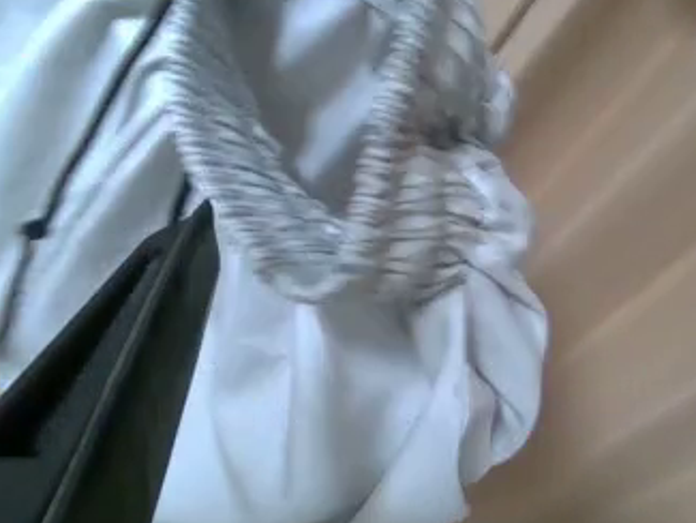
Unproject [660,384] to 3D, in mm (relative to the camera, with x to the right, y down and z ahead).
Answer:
(334, 132, 710)

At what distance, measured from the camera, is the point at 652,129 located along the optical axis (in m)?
0.631

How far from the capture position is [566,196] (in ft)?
2.363

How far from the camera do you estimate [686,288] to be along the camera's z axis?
65.1 cm

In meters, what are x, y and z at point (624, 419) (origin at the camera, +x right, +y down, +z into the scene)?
(0.313, 0.179, 0.758)

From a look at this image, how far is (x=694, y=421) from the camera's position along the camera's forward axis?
694 mm

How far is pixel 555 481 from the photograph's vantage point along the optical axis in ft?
2.857

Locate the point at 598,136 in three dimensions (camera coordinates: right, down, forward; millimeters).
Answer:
(250, -125, 672)

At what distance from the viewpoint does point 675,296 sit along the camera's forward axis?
26.05 inches

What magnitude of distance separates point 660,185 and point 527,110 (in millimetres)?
161

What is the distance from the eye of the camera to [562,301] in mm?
768

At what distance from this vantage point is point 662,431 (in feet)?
2.383

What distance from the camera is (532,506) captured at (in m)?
0.924
